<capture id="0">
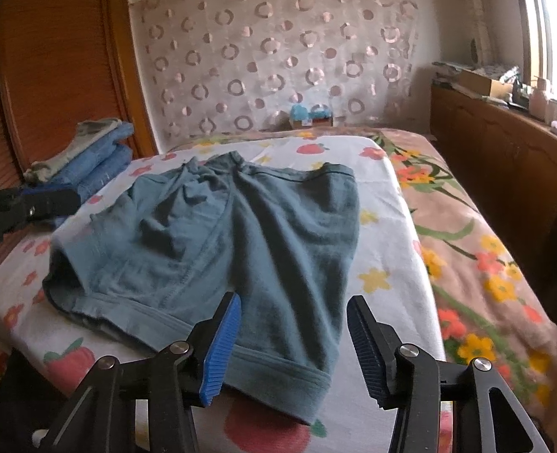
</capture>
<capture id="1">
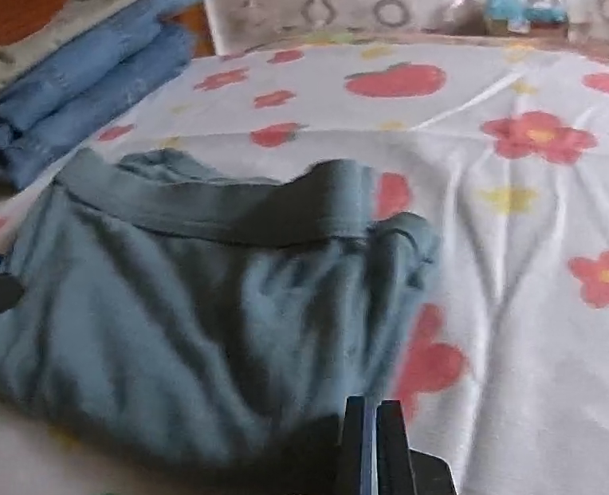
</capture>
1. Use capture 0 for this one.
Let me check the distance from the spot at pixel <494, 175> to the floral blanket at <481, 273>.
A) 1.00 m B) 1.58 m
A
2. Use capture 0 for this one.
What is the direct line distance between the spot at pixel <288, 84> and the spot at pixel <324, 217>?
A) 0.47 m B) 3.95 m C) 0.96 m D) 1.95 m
D
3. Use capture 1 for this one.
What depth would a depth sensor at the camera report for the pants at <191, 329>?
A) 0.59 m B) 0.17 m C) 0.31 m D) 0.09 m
B
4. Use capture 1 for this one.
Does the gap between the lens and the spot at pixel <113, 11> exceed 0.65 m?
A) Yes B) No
B
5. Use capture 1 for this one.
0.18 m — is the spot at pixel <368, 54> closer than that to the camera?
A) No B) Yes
A
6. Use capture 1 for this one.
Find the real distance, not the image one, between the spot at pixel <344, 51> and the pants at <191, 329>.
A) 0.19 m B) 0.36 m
B
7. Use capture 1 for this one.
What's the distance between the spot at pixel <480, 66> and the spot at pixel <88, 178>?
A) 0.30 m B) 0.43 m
A
